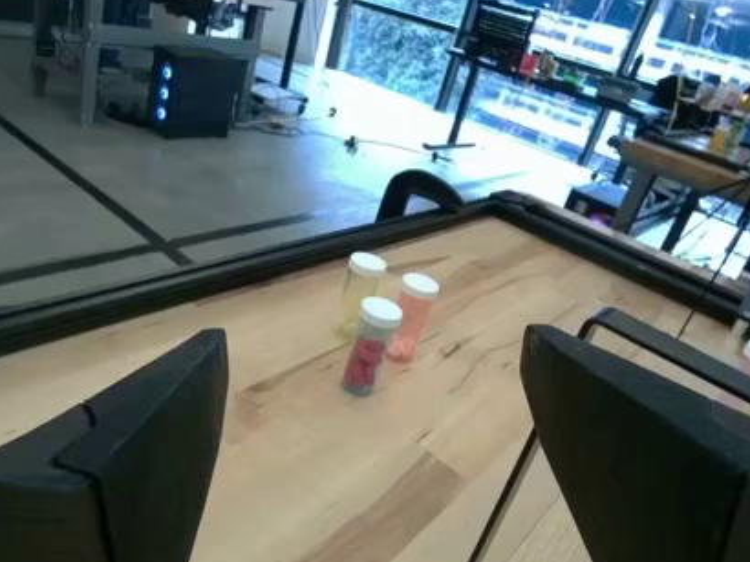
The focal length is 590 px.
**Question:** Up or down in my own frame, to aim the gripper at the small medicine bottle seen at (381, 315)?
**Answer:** Down.

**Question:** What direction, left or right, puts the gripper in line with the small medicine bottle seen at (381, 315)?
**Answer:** Right.

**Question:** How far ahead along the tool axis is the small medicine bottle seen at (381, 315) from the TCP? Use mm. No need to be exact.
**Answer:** 234 mm.

